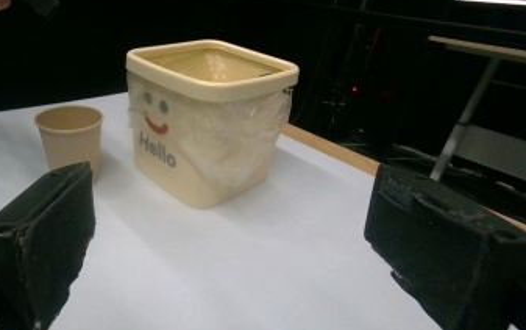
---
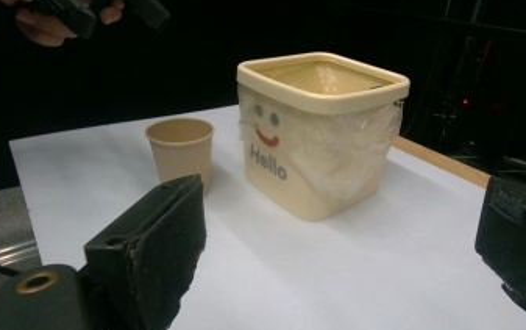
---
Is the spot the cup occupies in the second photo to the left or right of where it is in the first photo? right
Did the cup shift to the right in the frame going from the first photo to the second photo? yes
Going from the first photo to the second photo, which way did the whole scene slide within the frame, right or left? right
